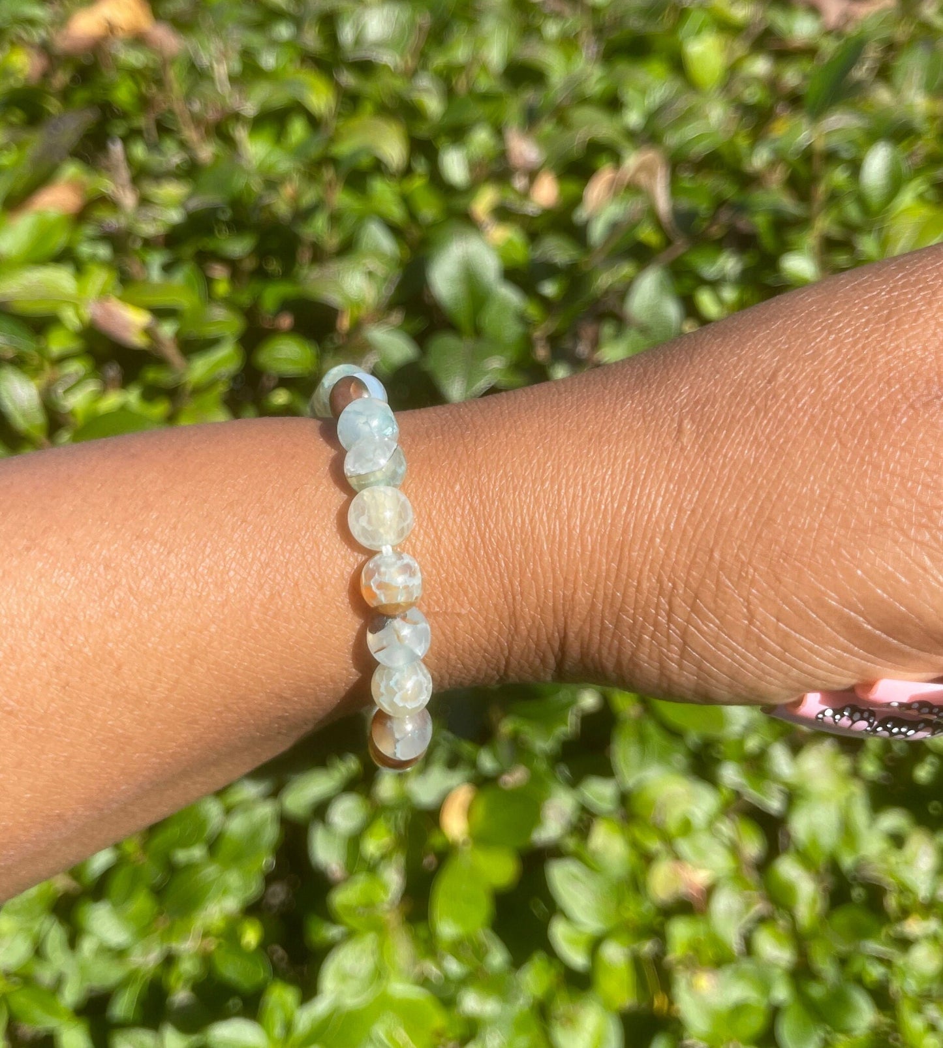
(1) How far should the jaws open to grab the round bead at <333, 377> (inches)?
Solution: 0.4 inches
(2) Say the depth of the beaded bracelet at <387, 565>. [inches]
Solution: 7.2 inches
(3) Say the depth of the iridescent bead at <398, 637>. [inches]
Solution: 7.3 inches
